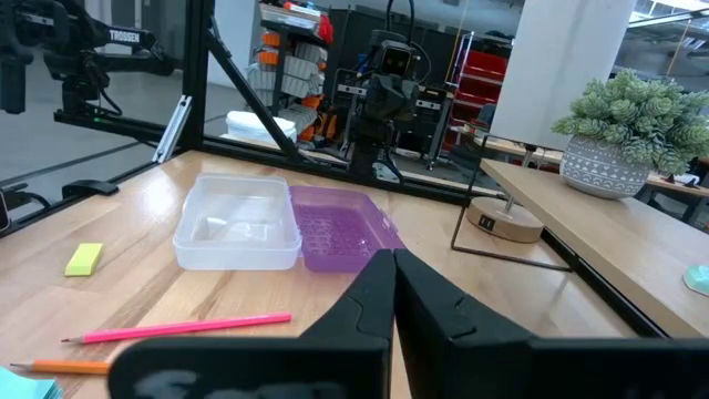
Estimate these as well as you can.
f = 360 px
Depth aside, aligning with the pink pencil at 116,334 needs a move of 19.6 cm left and 13.7 cm down.
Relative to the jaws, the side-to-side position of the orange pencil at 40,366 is 22.3 cm left.
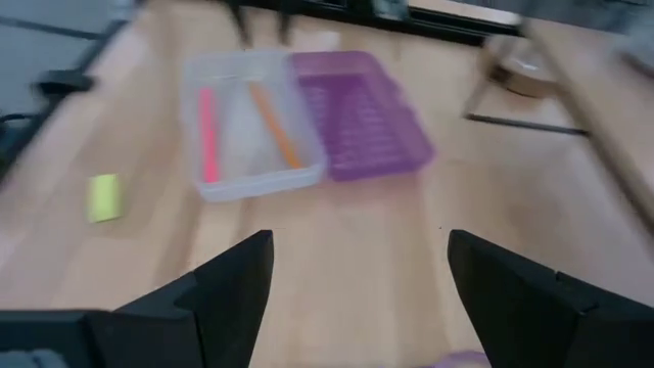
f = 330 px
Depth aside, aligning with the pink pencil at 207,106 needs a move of 15.9 cm left and 0.4 cm up.
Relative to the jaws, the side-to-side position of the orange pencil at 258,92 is 10.4 cm left.
